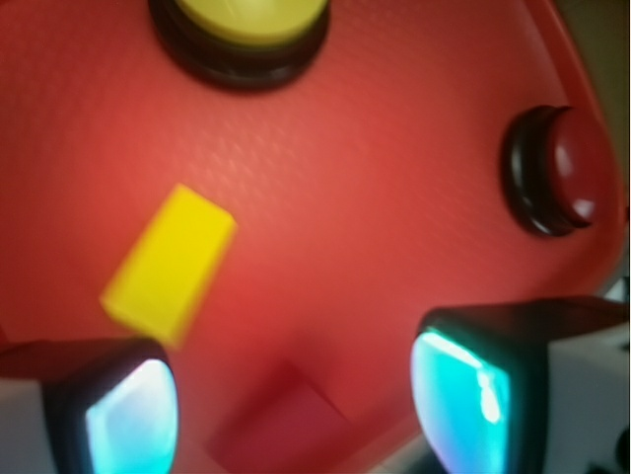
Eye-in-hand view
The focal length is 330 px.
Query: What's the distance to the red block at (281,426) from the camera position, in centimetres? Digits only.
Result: 15.1
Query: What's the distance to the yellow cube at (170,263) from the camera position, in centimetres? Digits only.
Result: 14.0
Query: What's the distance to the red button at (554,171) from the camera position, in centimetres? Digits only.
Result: 17.0
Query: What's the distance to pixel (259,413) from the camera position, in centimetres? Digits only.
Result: 15.4
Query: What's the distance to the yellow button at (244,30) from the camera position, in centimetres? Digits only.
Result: 12.9
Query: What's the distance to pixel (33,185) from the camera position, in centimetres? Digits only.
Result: 13.4
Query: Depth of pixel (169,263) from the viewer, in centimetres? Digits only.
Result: 14.0
